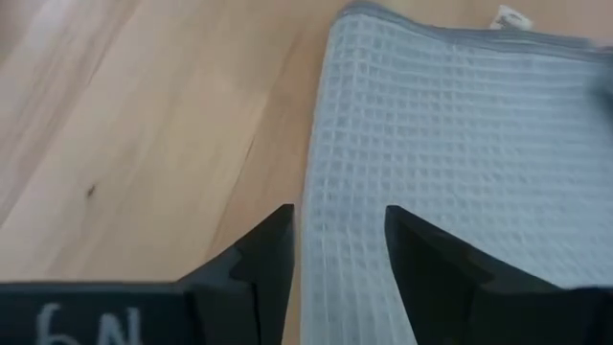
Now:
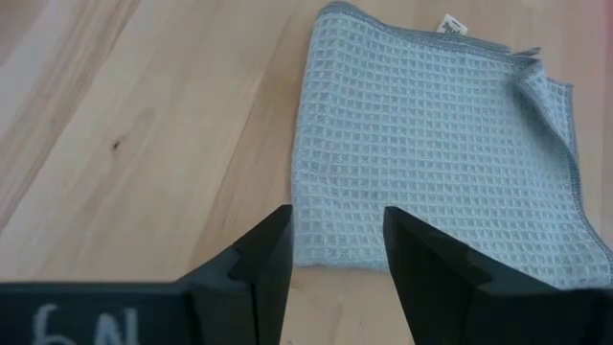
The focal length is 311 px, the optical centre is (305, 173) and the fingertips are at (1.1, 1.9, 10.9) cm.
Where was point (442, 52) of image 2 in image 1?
[498, 54]
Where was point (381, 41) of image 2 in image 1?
[416, 46]
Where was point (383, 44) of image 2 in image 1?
[419, 50]
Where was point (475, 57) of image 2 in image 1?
[546, 59]
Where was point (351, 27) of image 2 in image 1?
[375, 31]
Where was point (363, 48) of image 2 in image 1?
[392, 57]
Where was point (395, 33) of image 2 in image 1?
[433, 34]
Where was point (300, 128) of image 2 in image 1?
[313, 151]
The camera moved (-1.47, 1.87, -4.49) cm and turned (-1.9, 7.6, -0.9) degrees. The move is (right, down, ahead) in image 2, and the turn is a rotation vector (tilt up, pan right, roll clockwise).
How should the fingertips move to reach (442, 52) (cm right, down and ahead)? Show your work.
Same point in image 1: (498, 54)
Lens distortion: small
Without the rotation = (498, 54) rotated by (1.9, -7.6, 0.9) degrees = (449, 53)
Shift in x = 449 - 442 = 7 px, too small to triangulate
Depth ~ 24.7 cm
Right of the camera = (x - centre x) * depth / focal length = (442 - 305) * 24.7 / 311 = 10.9 cm
Down from the camera = (y - centre y) * depth / focal length = (52 - 173) * 24.7 / 311 = -9.6 cm
Offset = (right, down, depth) - fingertips = (10.9, -9.6, 24.7) - (1.1, 1.9, 10.9) = (9.8, -11.5, 13.8) cm
If I closed now, would that point be between the fingertips? no
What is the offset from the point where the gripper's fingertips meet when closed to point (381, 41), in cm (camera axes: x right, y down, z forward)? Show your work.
Same point in image 1: (416, 46)
Lens distortion: small
Without the rotation = (416, 46) rotated by (1.9, -7.6, 0.9) degrees = (375, 40)
Shift in x = 375 - 381 = -6 px, too small to triangulate
Depth ~ 23.1 cm
Right of the camera = (x - centre x) * depth / focal length = (381 - 305) * 23.1 / 311 = 5.6 cm
Down from the camera = (y - centre y) * depth / focal length = (41 - 173) * 23.1 / 311 = -9.8 cm
Offset = (right, down, depth) - fingertips = (5.6, -9.8, 23.1) - (1.1, 1.9, 10.9) = (4.5, -11.7, 12.2) cm
If I closed now, would that point be between the fingertips? no
